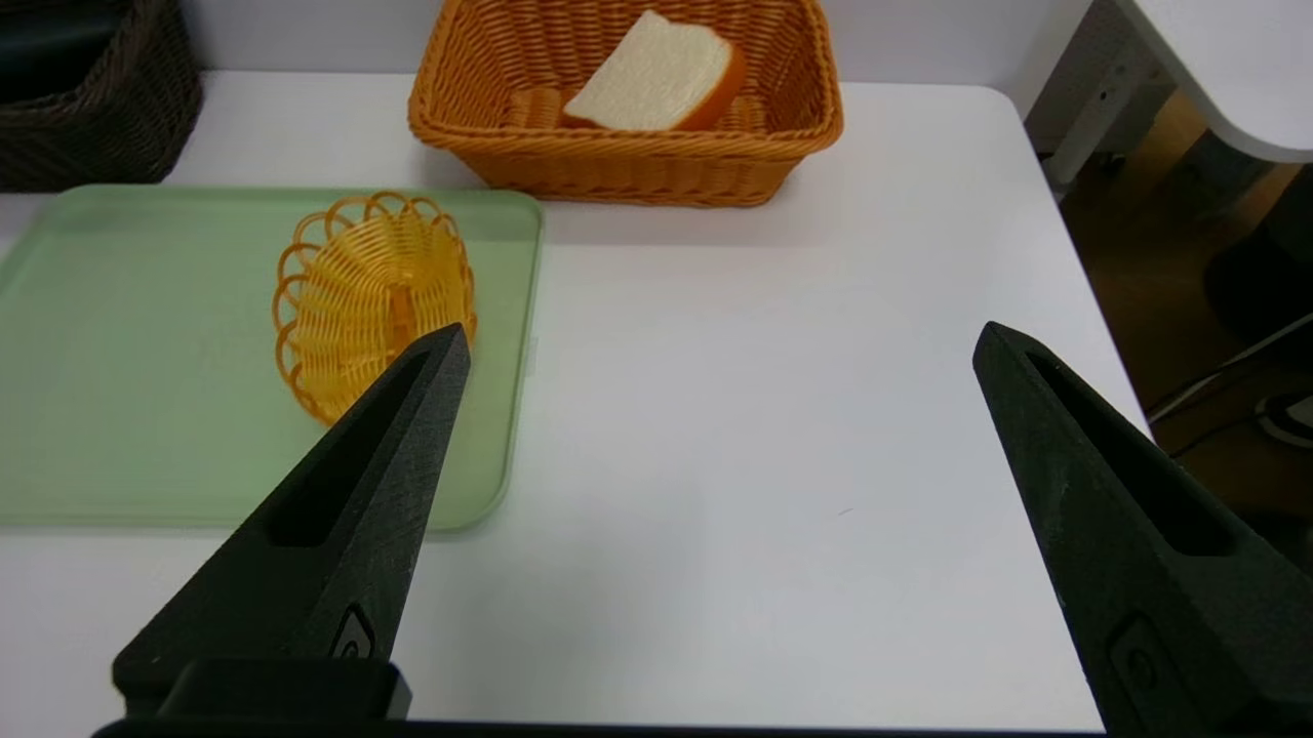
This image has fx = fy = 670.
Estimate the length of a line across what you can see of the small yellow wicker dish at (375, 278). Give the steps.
Actual span ~ 12.6 cm
Opposite edges: (276, 343), (462, 241)
Span in pixels = sqrt((462 - 276)**2 + (343 - 241)**2) = 212 px
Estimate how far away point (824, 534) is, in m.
0.383
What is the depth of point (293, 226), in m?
0.501
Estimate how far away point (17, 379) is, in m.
0.429
